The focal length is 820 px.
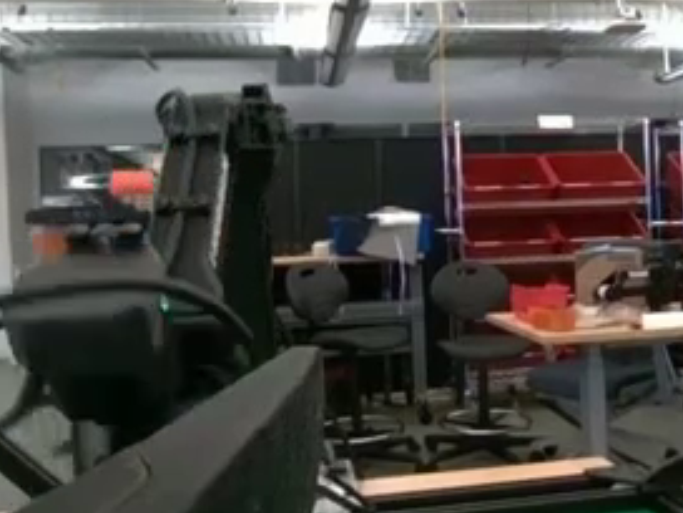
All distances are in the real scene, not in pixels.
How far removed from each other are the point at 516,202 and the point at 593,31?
1307 mm

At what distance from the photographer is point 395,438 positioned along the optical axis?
11.422ft

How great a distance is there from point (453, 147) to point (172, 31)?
6.278 feet

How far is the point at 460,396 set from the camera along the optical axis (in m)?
3.67

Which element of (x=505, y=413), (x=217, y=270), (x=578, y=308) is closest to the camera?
(x=217, y=270)

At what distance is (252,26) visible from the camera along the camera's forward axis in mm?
5183

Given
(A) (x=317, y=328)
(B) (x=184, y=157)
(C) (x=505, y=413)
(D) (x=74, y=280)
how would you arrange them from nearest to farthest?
(D) (x=74, y=280), (B) (x=184, y=157), (C) (x=505, y=413), (A) (x=317, y=328)

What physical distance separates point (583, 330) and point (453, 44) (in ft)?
9.86

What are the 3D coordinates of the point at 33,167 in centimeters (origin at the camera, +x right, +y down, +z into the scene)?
(-197.2, -58.2, 550.1)

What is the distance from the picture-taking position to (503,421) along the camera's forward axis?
3.58 m

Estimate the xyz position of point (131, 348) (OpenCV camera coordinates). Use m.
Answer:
(-0.085, 0.038, 0.345)

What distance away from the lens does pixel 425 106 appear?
519.7 cm

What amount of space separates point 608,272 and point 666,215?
216.3 centimetres

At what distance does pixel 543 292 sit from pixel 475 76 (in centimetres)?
250.3

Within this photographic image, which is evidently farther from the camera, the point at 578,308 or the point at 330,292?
the point at 330,292

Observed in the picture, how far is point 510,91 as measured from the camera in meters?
5.13

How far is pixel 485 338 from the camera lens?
3487 mm

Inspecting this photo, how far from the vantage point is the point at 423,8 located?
5045 millimetres

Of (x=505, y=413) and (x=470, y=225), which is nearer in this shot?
(x=505, y=413)

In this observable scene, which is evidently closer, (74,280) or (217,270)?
(74,280)

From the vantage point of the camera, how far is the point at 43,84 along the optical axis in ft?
18.08

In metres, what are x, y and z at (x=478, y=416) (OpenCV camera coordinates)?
(0.612, 0.705, 3.546)

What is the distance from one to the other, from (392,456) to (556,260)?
1.64 meters
